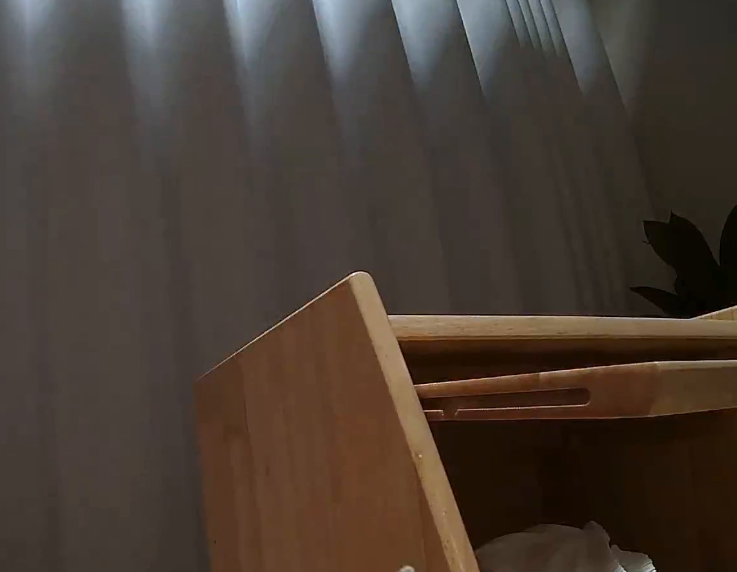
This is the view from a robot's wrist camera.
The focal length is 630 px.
> Does point x=47, y=23 lie beyond 0.7 meters of the camera? Reply YES or NO.
YES
> Does point x=566, y=109 lie beyond 5 meters of the camera? Reply YES or NO.
NO
> Does point x=103, y=194 lie beyond 0.6 meters of the camera? Reply YES or NO.
YES
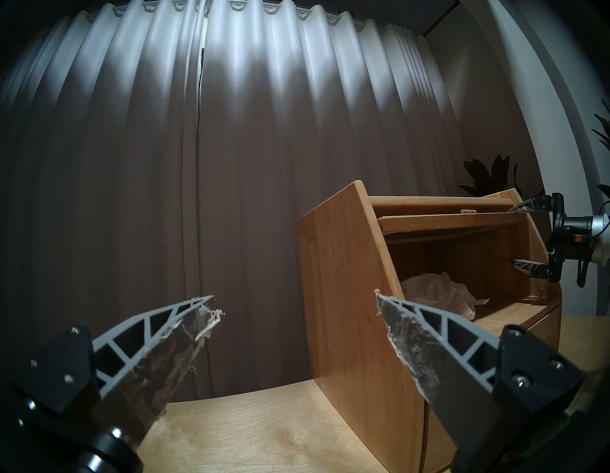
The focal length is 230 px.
> Does point x=174, y=132 lie beyond 0.4 meters of the camera? Reply YES or NO.
YES
> Does point x=75, y=268 lie beyond 0.38 meters of the camera? Reply YES or NO.
YES
> Does point x=331, y=39 lie beyond 3.2 meters of the camera? Reply YES or NO.
NO
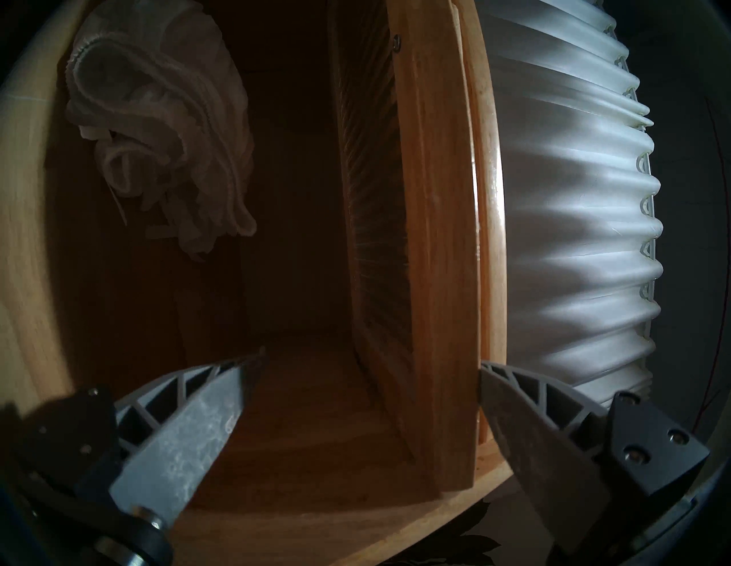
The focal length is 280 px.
> Does point x=588, y=366 lie beyond 2.1 meters of the camera? Reply YES or NO.
NO
> Does point x=147, y=99 lie beyond 0.05 meters of the camera? Reply YES or NO.
YES
> Does point x=559, y=251 lie beyond 3 meters of the camera? Reply YES or NO.
NO
